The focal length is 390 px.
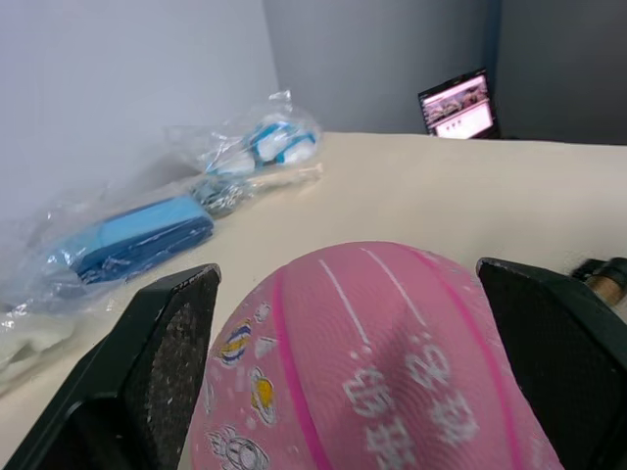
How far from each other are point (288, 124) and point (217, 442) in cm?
59.3

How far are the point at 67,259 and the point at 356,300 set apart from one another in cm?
39.9

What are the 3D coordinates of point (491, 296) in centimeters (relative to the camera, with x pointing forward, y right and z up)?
(9.8, 4.8, -1.7)

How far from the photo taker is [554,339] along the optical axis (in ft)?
0.23

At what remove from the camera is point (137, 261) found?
18.25 inches

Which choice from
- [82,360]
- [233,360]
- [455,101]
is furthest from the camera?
[455,101]

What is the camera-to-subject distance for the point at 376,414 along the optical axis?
0.375 feet

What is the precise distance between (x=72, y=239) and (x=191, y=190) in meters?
0.19

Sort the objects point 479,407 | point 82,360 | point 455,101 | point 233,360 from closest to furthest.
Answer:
1. point 82,360
2. point 479,407
3. point 233,360
4. point 455,101

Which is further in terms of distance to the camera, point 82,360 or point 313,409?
point 313,409

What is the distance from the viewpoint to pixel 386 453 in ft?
0.36

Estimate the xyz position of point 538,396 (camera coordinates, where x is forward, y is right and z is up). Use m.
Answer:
(0.077, 0.048, -0.035)

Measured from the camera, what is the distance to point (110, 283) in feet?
1.45

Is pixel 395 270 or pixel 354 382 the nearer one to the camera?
pixel 354 382

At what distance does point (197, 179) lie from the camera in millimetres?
618

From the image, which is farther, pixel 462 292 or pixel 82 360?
pixel 462 292

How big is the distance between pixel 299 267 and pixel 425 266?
53 mm

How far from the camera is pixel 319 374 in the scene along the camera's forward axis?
12.3 centimetres

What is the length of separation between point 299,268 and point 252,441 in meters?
0.06

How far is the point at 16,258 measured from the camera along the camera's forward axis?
42.4 centimetres

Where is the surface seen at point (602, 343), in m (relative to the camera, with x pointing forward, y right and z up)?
(0.060, 0.048, -0.019)

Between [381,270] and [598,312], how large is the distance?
3.54 inches

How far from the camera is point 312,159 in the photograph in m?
0.68
